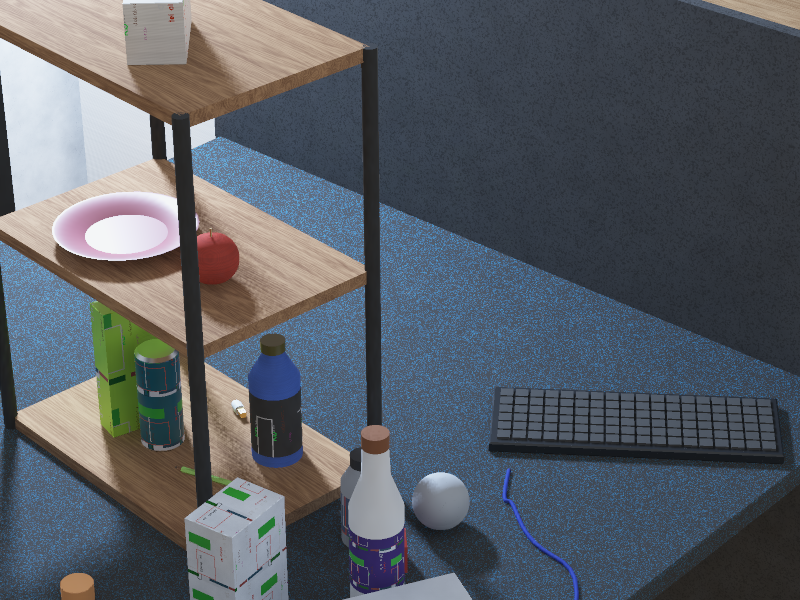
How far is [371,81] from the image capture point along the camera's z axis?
7.372 ft

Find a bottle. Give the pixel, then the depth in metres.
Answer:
(376, 520), 2.209 metres

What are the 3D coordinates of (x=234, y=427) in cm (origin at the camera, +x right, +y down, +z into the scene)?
(-20.5, 15.8, 258.7)

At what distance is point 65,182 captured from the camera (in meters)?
3.87

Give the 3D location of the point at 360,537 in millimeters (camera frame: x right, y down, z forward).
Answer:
(-42, 253, 2226)

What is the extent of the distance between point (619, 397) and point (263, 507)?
0.61 meters

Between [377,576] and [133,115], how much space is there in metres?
1.63

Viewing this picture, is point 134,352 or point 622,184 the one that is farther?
point 622,184

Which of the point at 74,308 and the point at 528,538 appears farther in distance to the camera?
the point at 74,308

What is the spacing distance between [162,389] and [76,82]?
143.7cm

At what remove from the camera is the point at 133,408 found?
2565 mm

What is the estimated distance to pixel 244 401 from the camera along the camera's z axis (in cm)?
263.8

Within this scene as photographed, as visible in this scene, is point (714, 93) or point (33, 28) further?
point (714, 93)

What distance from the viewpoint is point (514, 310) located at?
9.393 ft

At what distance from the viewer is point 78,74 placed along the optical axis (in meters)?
2.21

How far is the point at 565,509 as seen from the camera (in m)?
2.46

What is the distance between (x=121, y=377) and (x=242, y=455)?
0.573 ft

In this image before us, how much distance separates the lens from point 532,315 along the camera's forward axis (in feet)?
9.35
